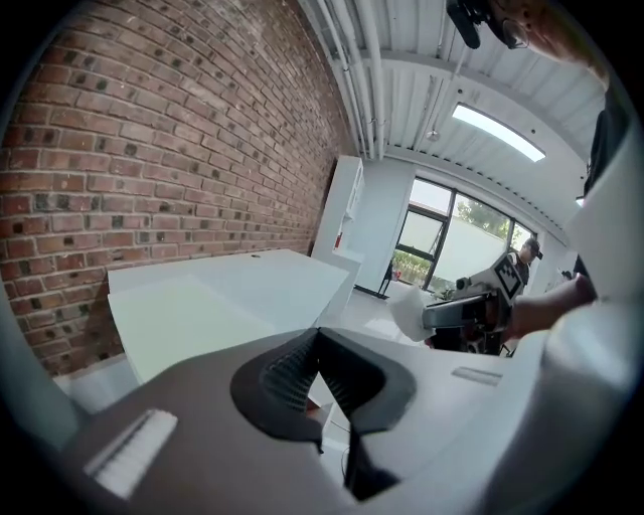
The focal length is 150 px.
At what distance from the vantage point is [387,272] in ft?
9.427

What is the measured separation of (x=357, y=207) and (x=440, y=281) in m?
2.426

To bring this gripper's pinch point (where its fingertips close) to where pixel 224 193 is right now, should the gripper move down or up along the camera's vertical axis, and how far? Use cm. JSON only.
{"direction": "up", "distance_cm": 35.3}

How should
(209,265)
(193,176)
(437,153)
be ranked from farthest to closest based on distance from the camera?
1. (437,153)
2. (209,265)
3. (193,176)

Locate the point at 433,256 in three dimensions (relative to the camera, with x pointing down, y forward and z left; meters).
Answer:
(0.036, 2.769, -2.447)

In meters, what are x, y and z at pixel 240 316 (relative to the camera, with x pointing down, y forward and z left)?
(0.134, 0.300, 0.168)

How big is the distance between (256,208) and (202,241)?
14.84 inches

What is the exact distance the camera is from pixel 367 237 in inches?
111.62

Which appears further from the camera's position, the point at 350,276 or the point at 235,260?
the point at 350,276

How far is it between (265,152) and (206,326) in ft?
2.972

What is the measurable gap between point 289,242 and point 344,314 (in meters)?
1.316

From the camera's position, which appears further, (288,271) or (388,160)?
(388,160)

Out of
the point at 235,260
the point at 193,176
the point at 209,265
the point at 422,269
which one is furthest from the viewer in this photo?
the point at 422,269

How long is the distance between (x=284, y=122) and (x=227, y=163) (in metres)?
0.498

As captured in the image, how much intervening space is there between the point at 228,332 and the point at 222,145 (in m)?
0.738

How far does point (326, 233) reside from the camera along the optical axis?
5.800ft

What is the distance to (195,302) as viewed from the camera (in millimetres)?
291

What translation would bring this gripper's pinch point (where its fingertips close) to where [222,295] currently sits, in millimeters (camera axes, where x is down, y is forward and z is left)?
(81, 344, 325)

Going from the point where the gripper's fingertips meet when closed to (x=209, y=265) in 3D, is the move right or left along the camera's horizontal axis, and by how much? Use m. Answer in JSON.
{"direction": "left", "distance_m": 0.500}

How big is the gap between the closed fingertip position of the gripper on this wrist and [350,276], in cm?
169.2

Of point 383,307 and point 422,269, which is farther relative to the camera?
point 422,269

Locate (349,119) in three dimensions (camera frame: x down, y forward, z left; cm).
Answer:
(-182.8, 161.1, -43.0)

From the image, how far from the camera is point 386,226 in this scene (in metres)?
2.720

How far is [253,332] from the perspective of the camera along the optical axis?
10.62 inches

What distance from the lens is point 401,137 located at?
207.9 centimetres

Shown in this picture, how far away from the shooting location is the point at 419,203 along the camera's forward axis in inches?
109.65

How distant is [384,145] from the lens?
7.803 feet
